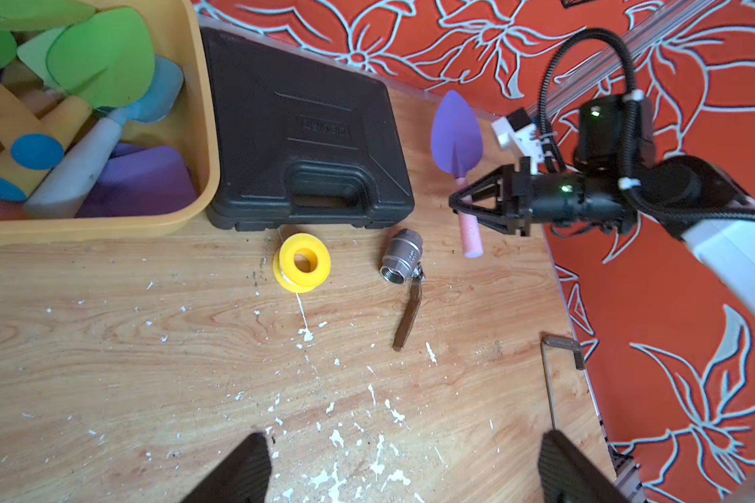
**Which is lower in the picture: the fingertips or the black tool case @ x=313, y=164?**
The fingertips.

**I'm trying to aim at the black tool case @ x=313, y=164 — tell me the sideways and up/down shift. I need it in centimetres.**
9.5 centimetres left, 1.4 centimetres up.

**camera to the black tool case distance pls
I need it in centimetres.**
Roughly 35.5 centimetres.

